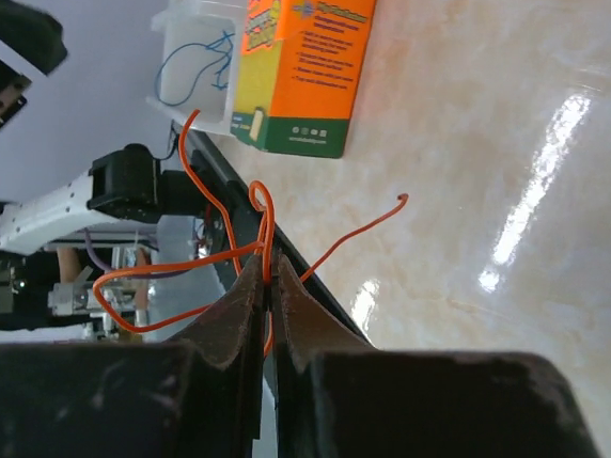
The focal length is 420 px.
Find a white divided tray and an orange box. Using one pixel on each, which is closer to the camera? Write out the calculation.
White divided tray: pixel (191, 31), depth ≈ 51.5 cm
Orange box: pixel (308, 22), depth ≈ 26.7 cm
Comparison: 26.7 < 51.5
Answer: orange box
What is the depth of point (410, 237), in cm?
25.1
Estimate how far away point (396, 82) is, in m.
0.266
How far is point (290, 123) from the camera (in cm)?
28.6
